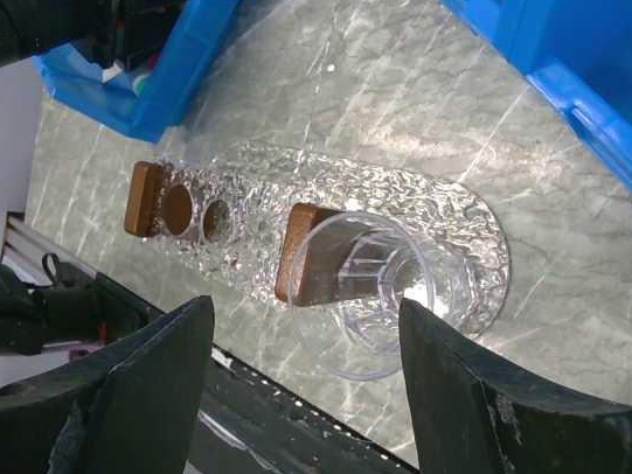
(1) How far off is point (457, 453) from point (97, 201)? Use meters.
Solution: 0.569 m
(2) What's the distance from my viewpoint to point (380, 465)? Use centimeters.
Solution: 31.5 cm
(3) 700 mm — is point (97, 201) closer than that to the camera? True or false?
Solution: true
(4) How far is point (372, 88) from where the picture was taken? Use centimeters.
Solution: 33.6 cm
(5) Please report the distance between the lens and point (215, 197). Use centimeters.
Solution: 32.8 cm
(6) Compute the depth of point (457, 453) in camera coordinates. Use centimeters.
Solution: 8.2 cm
